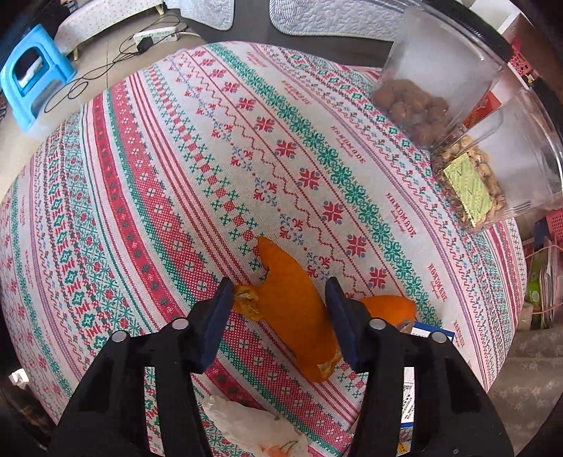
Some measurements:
Question: How far back from the lens is the orange peel near (296,309)? No need to be exact.
Answer: approx. 111 mm

Question: How far are the point at (304,253) and the orange peel near (296,309) from each other? No need to be exact.
Answer: approx. 42 mm

Question: Estimate how far from the lens the point at (317,271) is. No need to be exact.
Answer: approx. 140 mm

Question: Distance from the point at (278,150) to the point at (301,184)? No need to be exact.
Answer: approx. 32 mm

